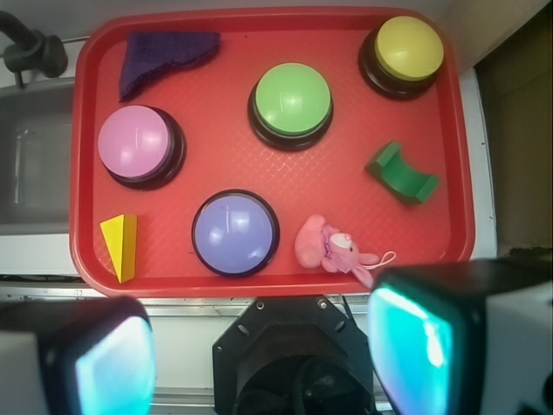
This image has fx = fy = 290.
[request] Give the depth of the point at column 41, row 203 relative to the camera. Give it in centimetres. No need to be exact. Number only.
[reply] 29
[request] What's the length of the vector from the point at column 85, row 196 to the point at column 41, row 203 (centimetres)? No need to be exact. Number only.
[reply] 6
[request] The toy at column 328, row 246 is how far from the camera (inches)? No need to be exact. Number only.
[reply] 10
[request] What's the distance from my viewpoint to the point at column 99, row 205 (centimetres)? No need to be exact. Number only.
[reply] 29
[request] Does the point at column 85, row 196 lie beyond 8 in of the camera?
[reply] Yes.
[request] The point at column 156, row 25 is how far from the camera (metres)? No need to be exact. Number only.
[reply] 0.29
